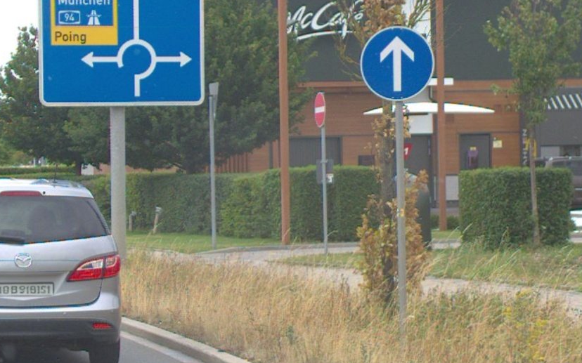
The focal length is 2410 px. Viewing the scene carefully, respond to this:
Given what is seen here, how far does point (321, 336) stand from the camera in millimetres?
18312

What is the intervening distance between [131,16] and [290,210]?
16709 mm

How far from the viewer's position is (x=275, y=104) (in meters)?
56.4

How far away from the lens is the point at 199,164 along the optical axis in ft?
190

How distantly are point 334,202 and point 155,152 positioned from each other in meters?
8.96

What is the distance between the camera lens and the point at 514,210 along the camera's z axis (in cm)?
4134

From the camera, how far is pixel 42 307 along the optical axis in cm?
1898

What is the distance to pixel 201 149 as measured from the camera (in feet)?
185

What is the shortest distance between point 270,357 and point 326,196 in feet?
96.2

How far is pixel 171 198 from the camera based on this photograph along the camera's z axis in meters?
58.8

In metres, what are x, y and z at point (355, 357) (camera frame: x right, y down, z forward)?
(0.47, 1.28, 17.60)

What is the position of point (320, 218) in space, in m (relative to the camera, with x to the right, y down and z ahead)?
(0.62, 0.75, 49.71)

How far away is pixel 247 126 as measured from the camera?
187 ft

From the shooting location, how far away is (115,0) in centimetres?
3588

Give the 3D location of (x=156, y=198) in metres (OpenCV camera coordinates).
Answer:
(-3.36, 0.42, 60.19)

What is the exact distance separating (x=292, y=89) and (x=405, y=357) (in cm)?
3996
